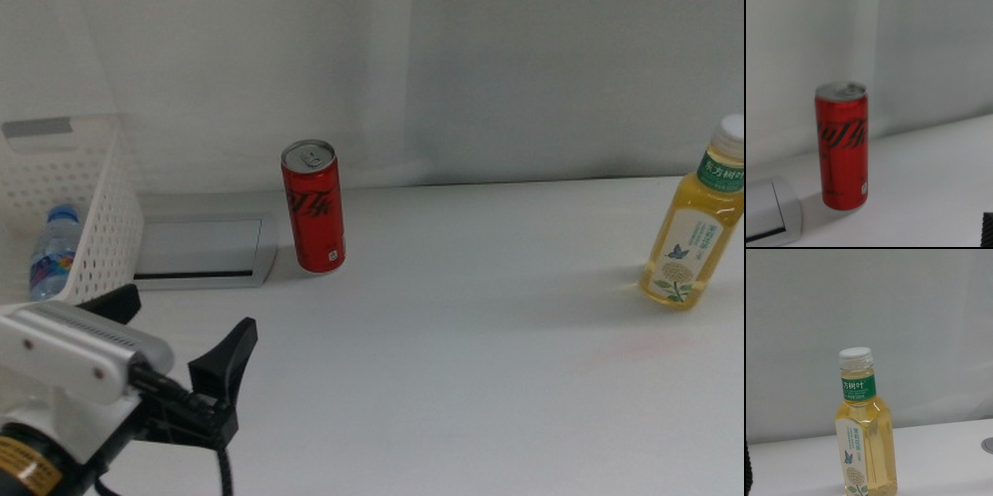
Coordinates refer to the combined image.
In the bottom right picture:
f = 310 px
the tea bottle @ 862,430 left-right relation to gripper = left
remaining end effector advance to the tea bottle @ 862,430 = 20.9 centimeters
